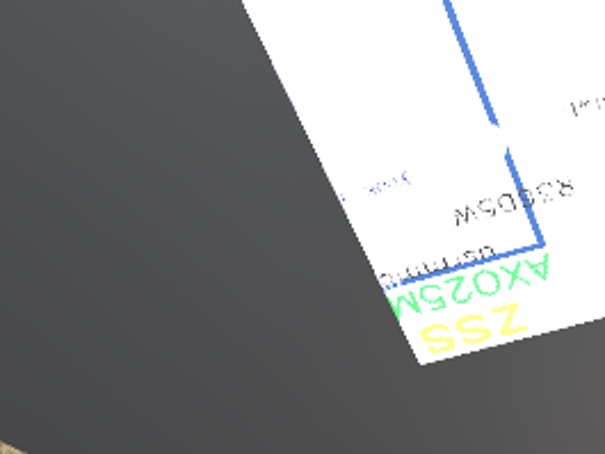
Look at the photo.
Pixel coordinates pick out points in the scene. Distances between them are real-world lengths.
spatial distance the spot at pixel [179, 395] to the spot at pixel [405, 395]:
2 inches
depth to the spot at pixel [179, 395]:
15 inches
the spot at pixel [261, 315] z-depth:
14 inches
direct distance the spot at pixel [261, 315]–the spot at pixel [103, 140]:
2 inches
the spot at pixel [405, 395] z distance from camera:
15 inches
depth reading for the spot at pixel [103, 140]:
13 inches
